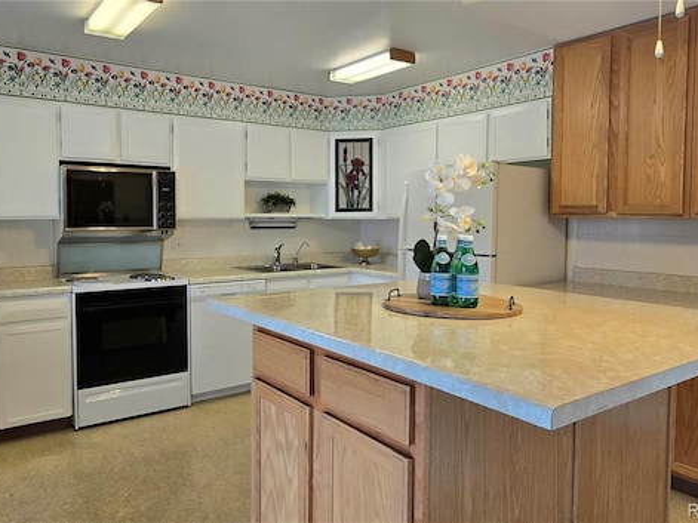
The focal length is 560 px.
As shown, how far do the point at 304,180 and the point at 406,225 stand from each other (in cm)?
120

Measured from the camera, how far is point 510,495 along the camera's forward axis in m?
1.57

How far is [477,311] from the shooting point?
1936 millimetres

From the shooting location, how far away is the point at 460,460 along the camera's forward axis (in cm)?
147

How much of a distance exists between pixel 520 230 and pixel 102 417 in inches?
115

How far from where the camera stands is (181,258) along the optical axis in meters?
4.45

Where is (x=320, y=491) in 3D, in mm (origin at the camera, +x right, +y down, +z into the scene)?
(-91, 731, 1787)

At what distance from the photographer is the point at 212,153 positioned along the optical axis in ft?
14.0

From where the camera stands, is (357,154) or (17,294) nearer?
(17,294)

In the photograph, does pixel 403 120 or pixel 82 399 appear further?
pixel 403 120

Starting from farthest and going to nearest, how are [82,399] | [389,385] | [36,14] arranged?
[82,399], [36,14], [389,385]

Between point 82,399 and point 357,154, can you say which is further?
point 357,154

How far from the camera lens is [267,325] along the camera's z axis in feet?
5.98

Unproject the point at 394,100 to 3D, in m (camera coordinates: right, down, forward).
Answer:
(0.38, -1.37, 4.81)

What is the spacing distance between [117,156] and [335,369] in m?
2.82

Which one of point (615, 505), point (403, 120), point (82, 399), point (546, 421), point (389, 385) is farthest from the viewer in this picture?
point (403, 120)

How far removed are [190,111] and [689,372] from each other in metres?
3.73

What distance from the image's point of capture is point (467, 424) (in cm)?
148

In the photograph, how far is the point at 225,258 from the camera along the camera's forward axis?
4719 mm

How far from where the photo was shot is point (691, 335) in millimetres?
1699

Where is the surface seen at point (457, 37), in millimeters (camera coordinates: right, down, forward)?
(642, -1339, 3415)

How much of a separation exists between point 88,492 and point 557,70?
11.8ft

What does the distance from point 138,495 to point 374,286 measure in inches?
60.1
